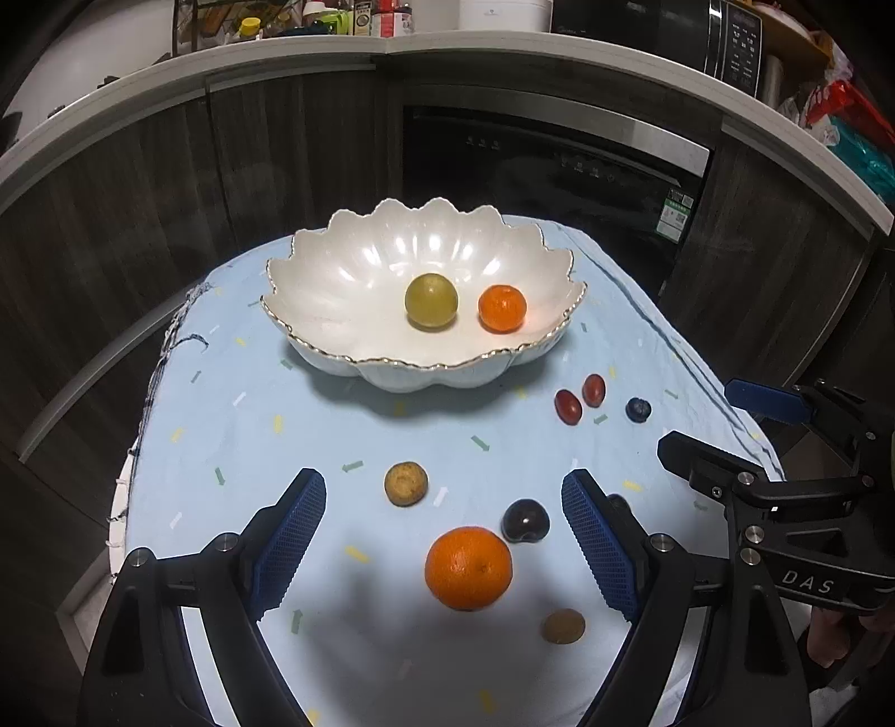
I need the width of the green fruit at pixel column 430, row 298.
4.6 centimeters.
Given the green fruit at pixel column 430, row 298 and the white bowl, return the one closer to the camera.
The green fruit.
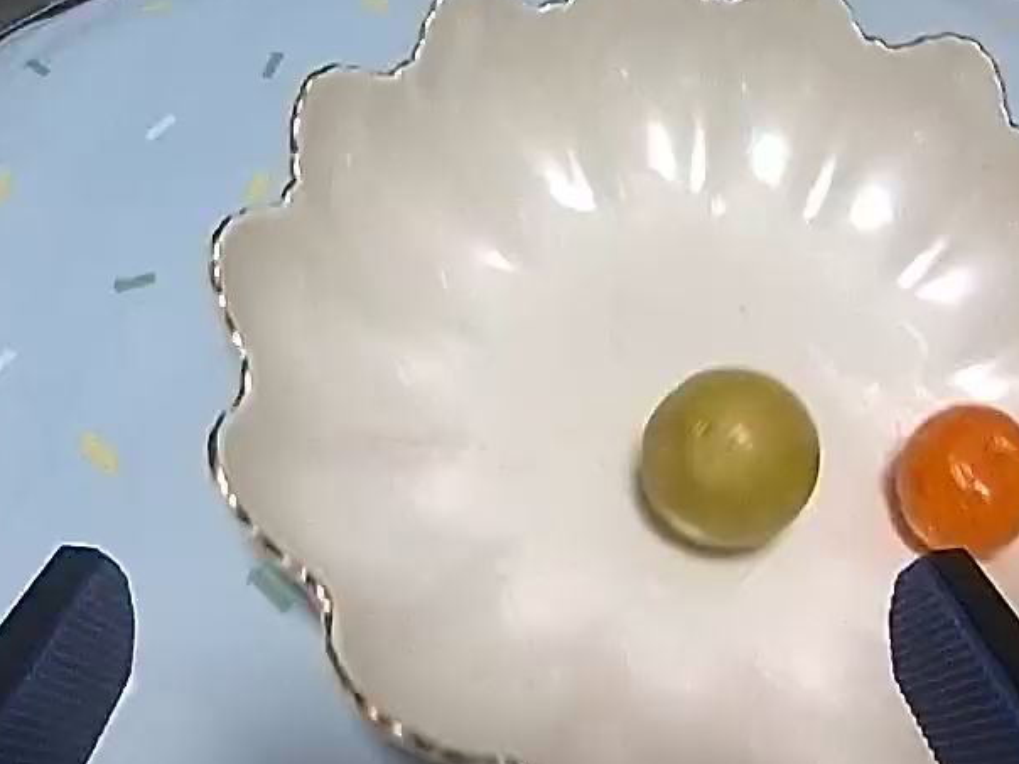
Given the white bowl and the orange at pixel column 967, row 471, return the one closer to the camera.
The orange.
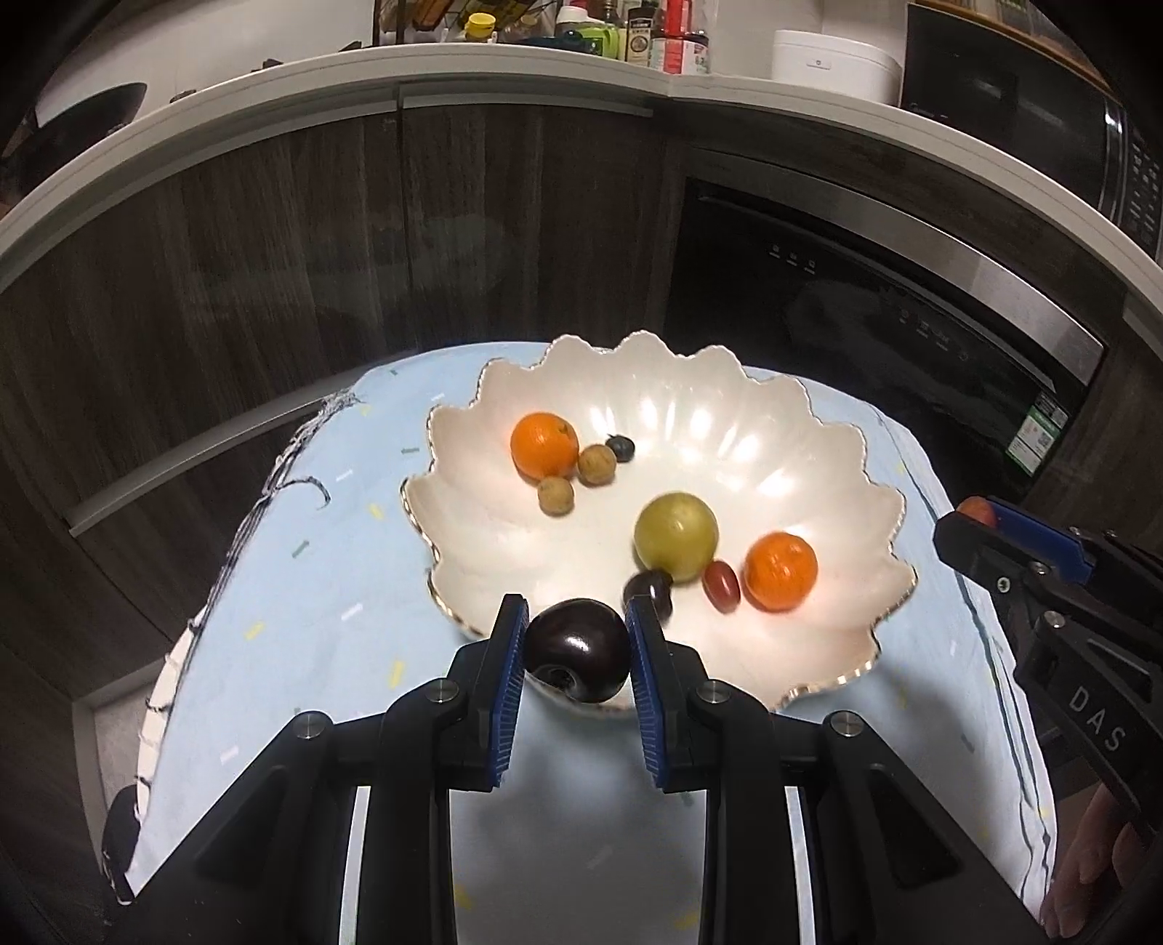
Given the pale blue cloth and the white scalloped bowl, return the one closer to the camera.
The pale blue cloth.
